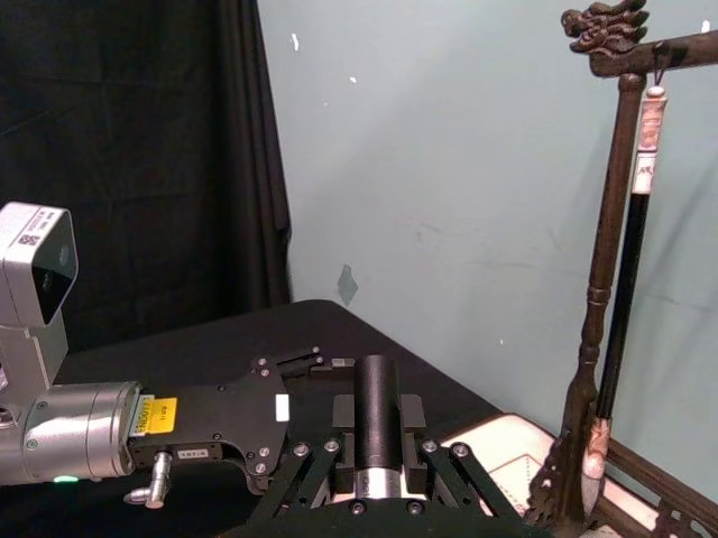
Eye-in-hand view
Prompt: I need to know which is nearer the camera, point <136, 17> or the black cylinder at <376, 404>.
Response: The black cylinder at <376, 404>.

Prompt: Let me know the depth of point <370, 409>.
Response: 0.156m.

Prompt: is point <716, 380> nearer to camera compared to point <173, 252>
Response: Yes.

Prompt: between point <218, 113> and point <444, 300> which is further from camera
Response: Point <218, 113>.

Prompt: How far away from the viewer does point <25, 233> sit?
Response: 0.177m.

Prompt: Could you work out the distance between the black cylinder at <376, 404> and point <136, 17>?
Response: 0.840m.

